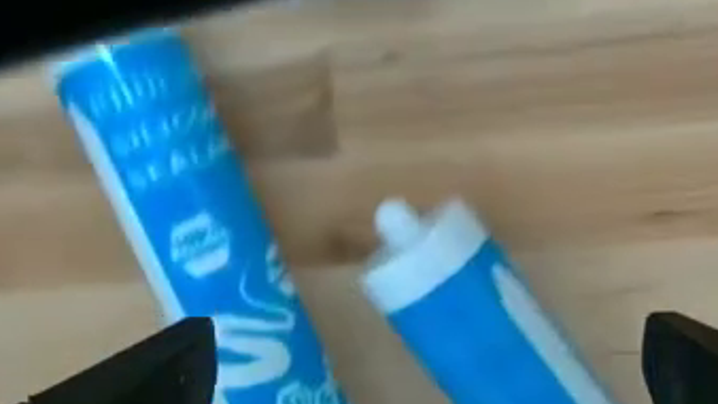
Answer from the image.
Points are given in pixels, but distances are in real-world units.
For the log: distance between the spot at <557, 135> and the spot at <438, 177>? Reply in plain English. The real-world distance between the spot at <557, 135> and the spot at <438, 177> is approximately 1.9 in.
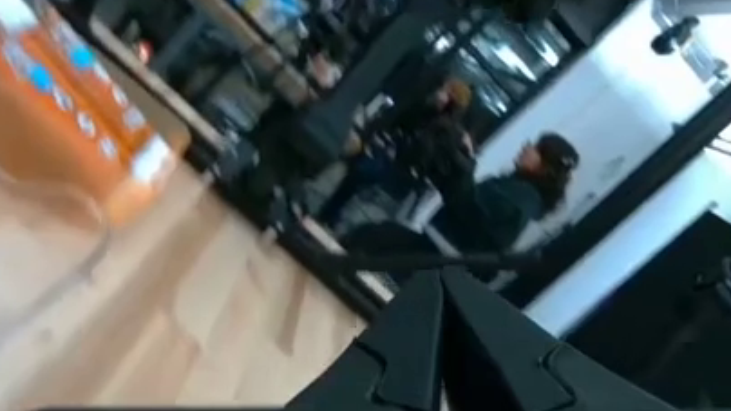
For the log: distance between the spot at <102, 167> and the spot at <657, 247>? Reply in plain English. The real-world distance between the spot at <102, 167> and the spot at <657, 247> is approximately 131.6 in.
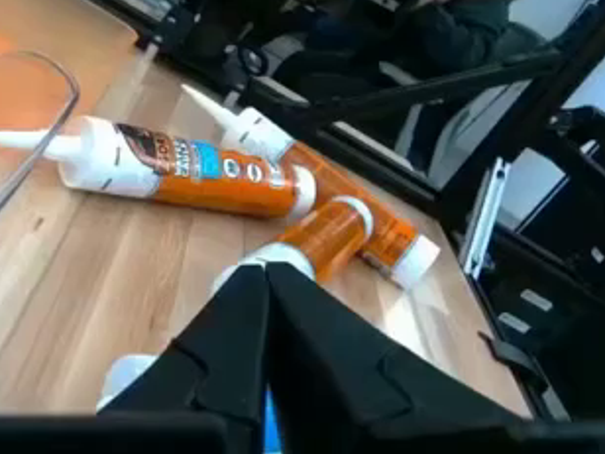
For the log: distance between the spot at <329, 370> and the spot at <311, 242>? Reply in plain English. The real-world distance between the spot at <329, 370> and the spot at <311, 242> is approximately 16.4 in.
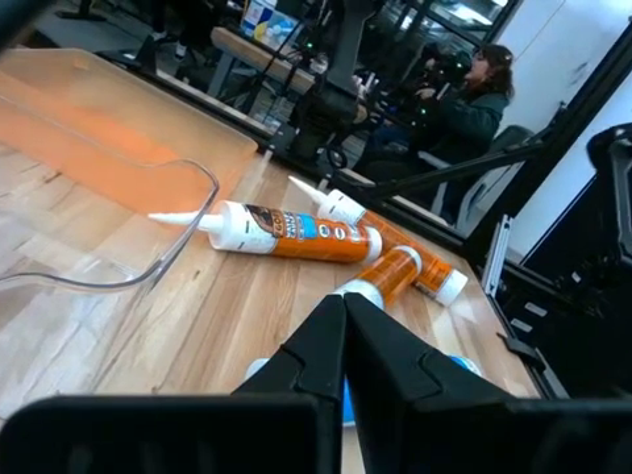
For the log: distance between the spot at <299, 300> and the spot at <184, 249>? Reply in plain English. The real-world distance between the spot at <299, 300> and the spot at <184, 249> is approximately 4.9 in.
